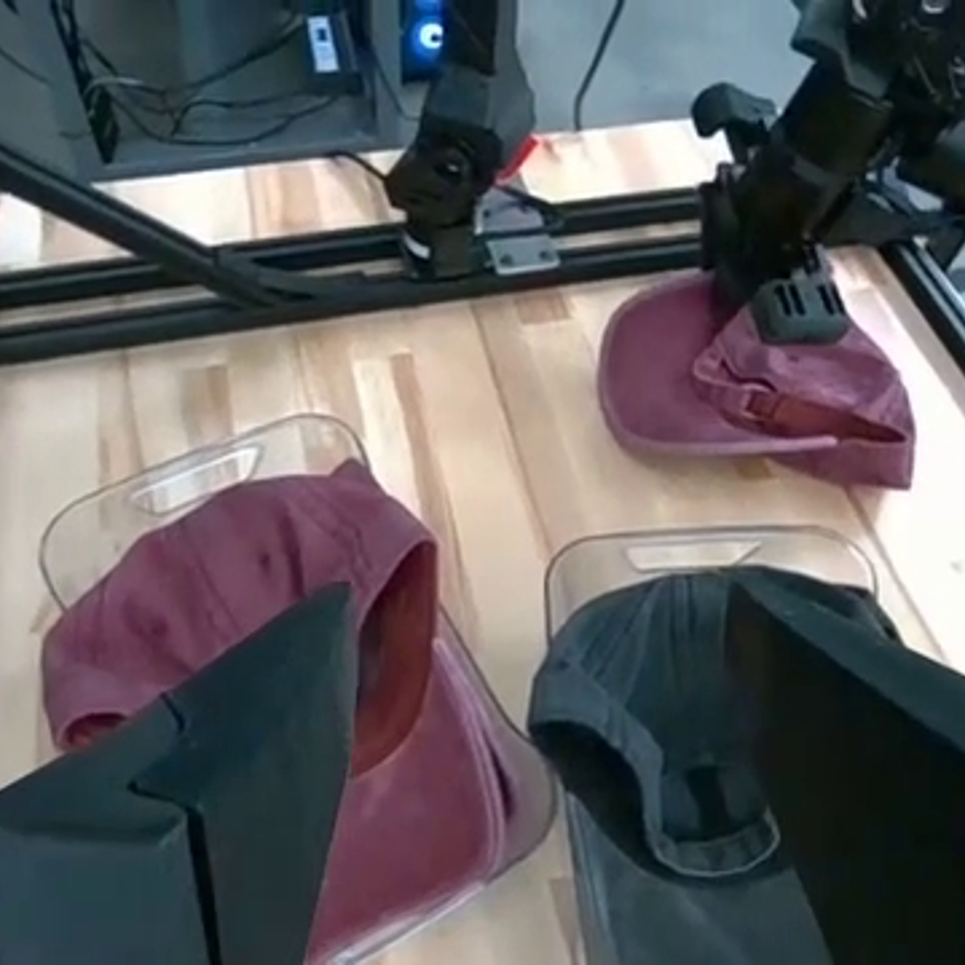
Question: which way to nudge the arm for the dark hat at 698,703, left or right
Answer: Right, that's it.

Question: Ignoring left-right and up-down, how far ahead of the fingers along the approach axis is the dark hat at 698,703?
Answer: It's 28.6 centimeters.

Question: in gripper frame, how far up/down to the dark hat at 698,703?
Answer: It's 20.9 centimeters down in the gripper's frame.

